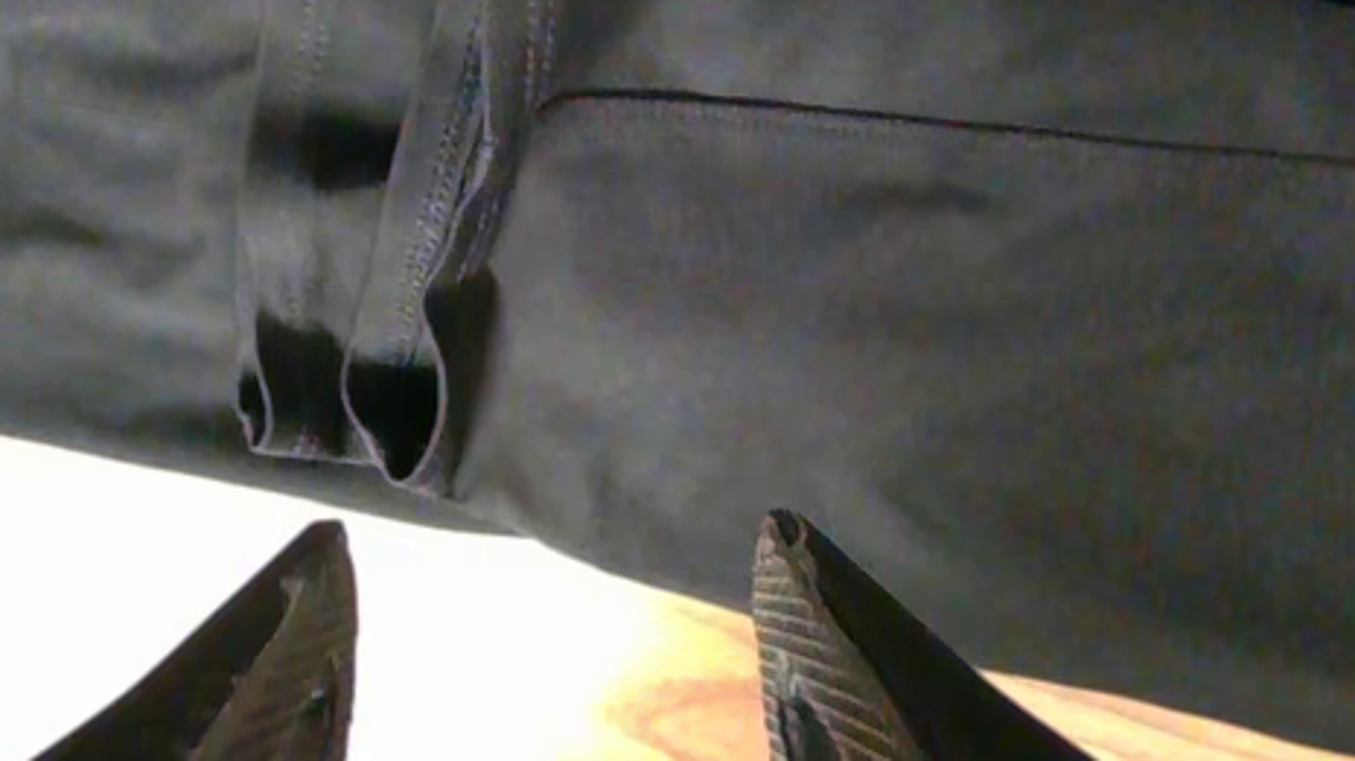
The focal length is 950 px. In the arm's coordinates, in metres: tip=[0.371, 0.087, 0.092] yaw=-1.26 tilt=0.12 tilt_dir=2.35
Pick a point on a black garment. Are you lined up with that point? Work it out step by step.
Black garment: at (811, 147)
Spot straight below the gripper: (608, 175)
Gap right in the image: about 0.038 m
Gap up in the image: about 0.008 m
Image right, in the arm's axes = (cos(yaw), sin(yaw)) = (cos(-1.26), sin(-1.26)) = (0.306, -0.952)
Image up, in the arm's axes = (-sin(yaw), cos(yaw)) = (0.952, 0.306)
Move = gap right * image right + gap up * image up = 0.038 * (0.306, -0.952) + 0.008 * (0.952, 0.306) = (0.019, -0.034) m
Goal = tip + move = (0.371, 0.087) + (0.019, -0.034) = (0.390, 0.053) m
Distance to move = sqrt(0.019^2 + (-0.034)^2) = 0.039 m
Lined up (within 0.02 m)? 0.039 >= 0.02, so no
